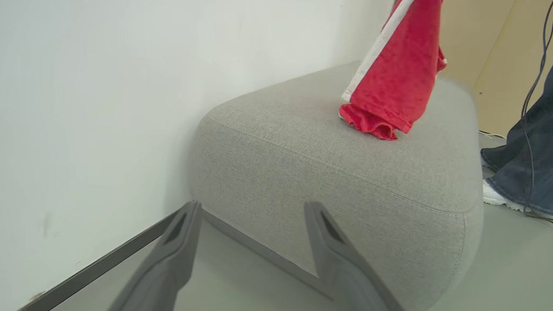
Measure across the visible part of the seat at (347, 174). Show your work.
Physical span ≈ 51.9 cm
Opposite edges: (195, 132), (483, 212)
Span in pixels = √((483 − 195)² + (212 − 132)²) = 299 px
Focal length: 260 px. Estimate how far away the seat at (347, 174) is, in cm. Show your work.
Depth = focal length × physical span ÷ span in pixels = 260 × 51.9 ÷ 299 = 45.1 cm
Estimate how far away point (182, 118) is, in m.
0.578
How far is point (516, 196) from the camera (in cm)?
87.9
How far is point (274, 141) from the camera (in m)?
0.467
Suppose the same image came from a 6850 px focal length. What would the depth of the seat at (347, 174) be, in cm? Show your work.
Depth = focal length × physical span ÷ span in pixels = 6850 × 51.9 ÷ 299 = 1189.0 cm
